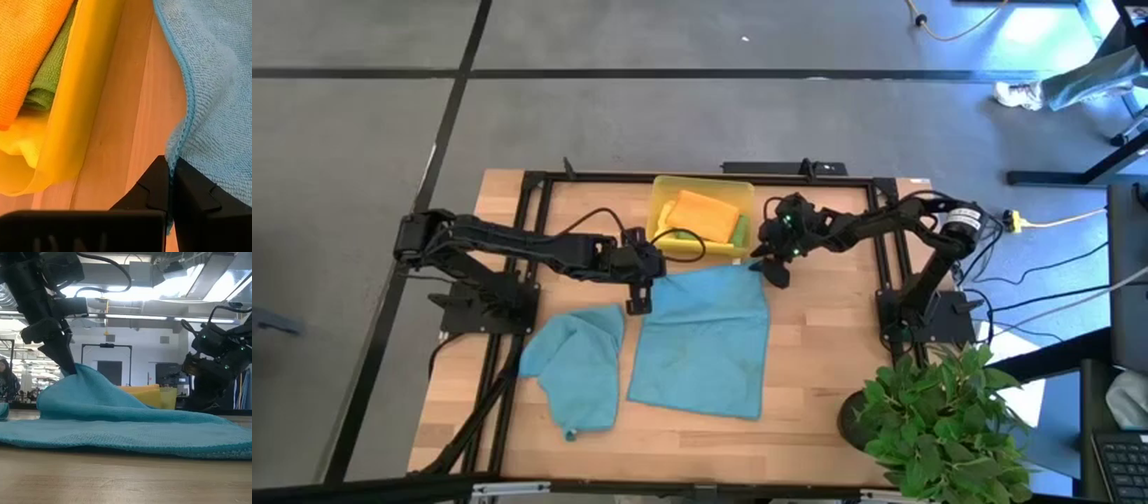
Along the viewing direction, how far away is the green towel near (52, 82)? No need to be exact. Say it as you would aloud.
Eighteen centimetres
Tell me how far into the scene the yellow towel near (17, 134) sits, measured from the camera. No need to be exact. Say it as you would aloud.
Twenty-one centimetres
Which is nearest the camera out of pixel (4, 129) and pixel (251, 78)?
Pixel (251, 78)
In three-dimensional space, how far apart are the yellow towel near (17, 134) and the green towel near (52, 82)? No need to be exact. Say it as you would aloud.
Six centimetres
